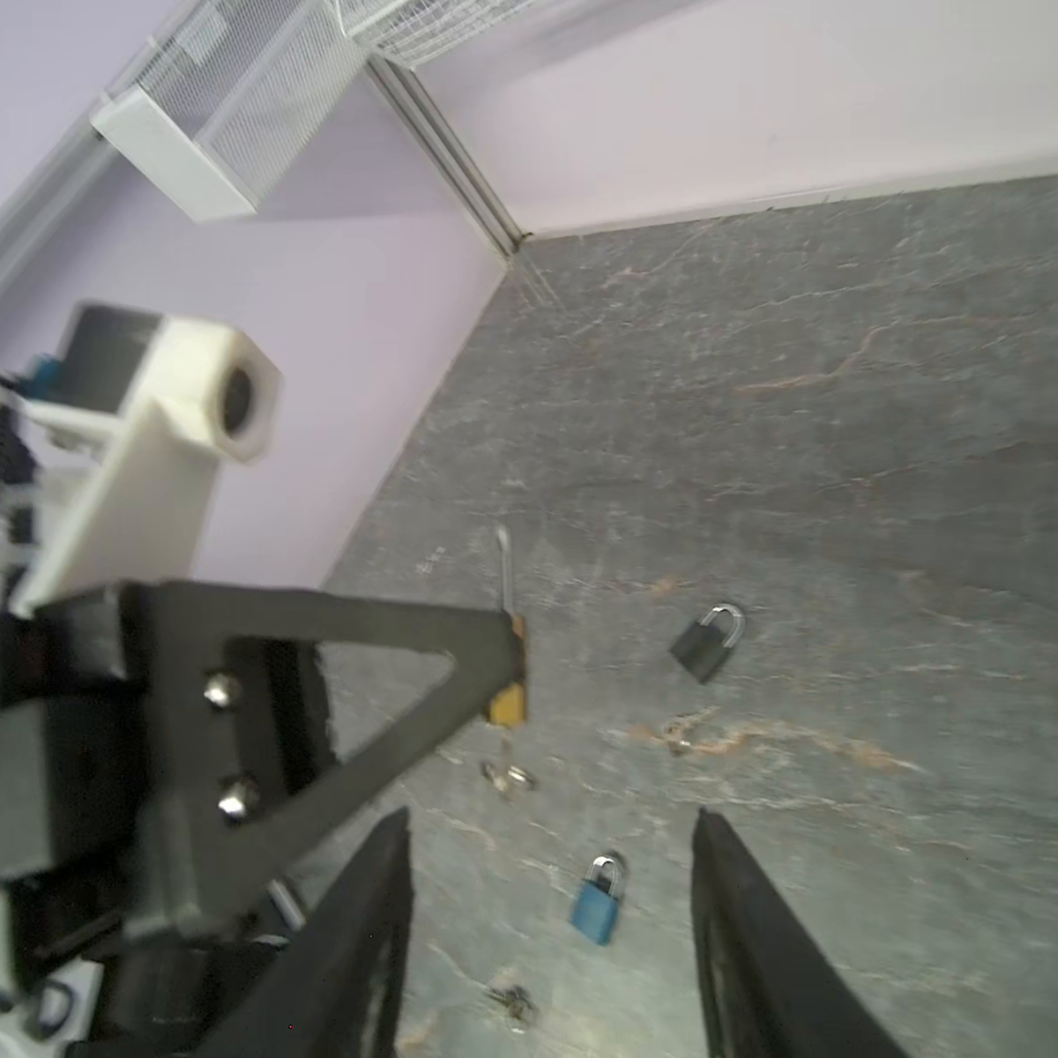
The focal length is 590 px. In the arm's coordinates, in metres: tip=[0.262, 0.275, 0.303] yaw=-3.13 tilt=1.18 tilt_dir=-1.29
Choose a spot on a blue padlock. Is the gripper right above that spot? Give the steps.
Blue padlock: at (599, 901)
Where the gripper would land: (870, 929)
Gap right in the image ≈ -0.146 m
Gap up in the image ≈ 0.018 m
Image right, in the arm's axes = (cos(yaw), sin(yaw)) = (cos(-3.13), sin(-3.13)) = (-1.000, -0.012)
Image up, in the arm's axes = (-sin(yaw), cos(yaw)) = (0.012, -1.000)
Move = gap right * image right + gap up * image up = -0.146 * (-1.000, -0.012) + 0.018 * (0.012, -1.000) = (0.146, -0.016) m
Target = tip + move = (0.262, 0.275) + (0.146, -0.016) = (0.408, 0.259) m
Distance to move = sqrt(0.146^2 + (-0.016)^2) = 0.147 m
Lined up (within 0.02 m)? 0.147 >= 0.02, so no
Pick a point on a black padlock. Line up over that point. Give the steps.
Black padlock: at (706, 644)
Where the gripper would land: (870, 929)
Gap right in the image ≈ -0.054 m
Gap up in the image ≈ 0.151 m
Image right, in the arm's axes = (cos(yaw), sin(yaw)) = (cos(-3.13), sin(-3.13)) = (-1.000, -0.012)
Image up, in the arm's axes = (-sin(yaw), cos(yaw)) = (0.012, -1.000)
Move = gap right * image right + gap up * image up = -0.054 * (-1.000, -0.012) + 0.151 * (0.012, -1.000) = (0.056, -0.150) m
Target = tip + move = (0.262, 0.275) + (0.056, -0.150) = (0.318, 0.125) m
Distance to move = sqrt(0.056^2 + (-0.150)^2) = 0.160 m
Lined up before moving (within 0.02 m)? 0.160 >= 0.02, so no
